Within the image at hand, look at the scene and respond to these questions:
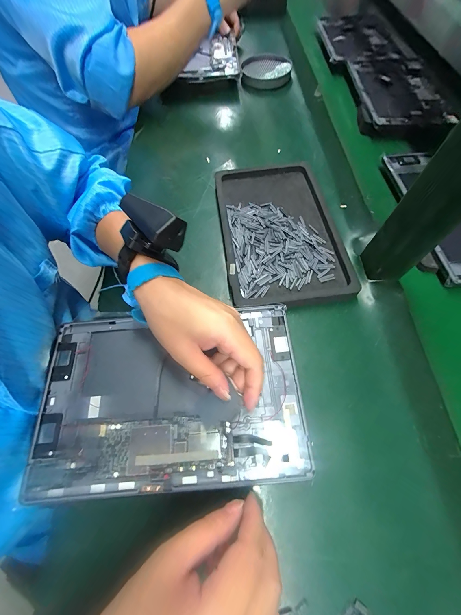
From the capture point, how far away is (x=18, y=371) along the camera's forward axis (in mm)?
226

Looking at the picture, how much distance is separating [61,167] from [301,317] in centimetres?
30.8

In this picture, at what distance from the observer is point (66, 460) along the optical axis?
0.23 metres

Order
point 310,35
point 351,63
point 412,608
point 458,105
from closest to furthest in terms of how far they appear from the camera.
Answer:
point 412,608 → point 458,105 → point 351,63 → point 310,35

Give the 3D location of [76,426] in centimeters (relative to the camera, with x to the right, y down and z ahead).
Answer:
(-14.9, 11.5, 24.2)

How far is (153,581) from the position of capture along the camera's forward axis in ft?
0.46

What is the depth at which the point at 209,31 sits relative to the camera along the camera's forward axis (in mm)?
478

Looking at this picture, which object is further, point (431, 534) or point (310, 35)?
point (310, 35)

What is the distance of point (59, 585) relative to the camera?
197 millimetres

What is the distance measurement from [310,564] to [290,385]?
0.14 m

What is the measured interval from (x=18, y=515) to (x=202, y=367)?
0.20 m

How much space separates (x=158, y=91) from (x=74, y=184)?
17.46 inches

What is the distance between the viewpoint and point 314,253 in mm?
336

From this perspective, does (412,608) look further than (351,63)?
No

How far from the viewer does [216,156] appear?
0.61 meters

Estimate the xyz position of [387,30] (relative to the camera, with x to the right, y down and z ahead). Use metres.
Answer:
(0.452, -0.797, 0.720)

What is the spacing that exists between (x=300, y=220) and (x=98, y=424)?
35.2 cm

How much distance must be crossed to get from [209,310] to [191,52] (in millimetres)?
597

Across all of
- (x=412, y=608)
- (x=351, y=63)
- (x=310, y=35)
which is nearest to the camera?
(x=412, y=608)

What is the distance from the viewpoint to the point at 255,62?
1.873 ft

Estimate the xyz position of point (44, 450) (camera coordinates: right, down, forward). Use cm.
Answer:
(-17.2, 13.2, 23.1)

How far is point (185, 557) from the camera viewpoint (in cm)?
14.9
